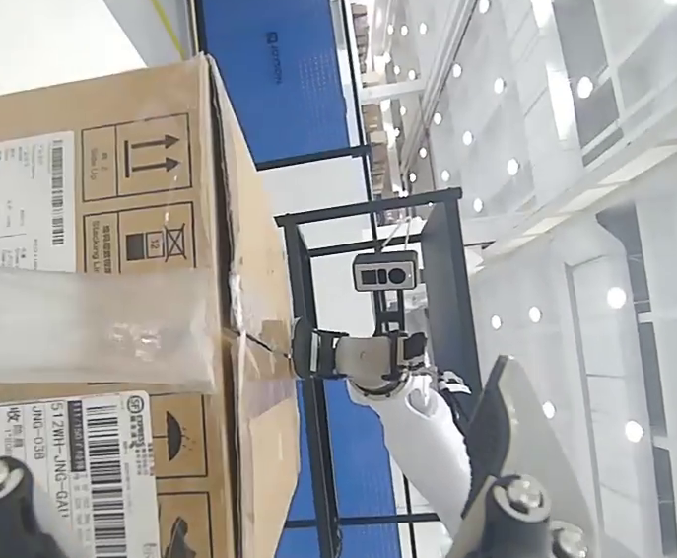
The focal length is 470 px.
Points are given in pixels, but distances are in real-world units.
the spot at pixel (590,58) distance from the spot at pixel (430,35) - 1.60 m
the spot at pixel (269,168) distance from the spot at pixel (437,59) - 3.12 m
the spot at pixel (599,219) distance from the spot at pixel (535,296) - 1.12 m
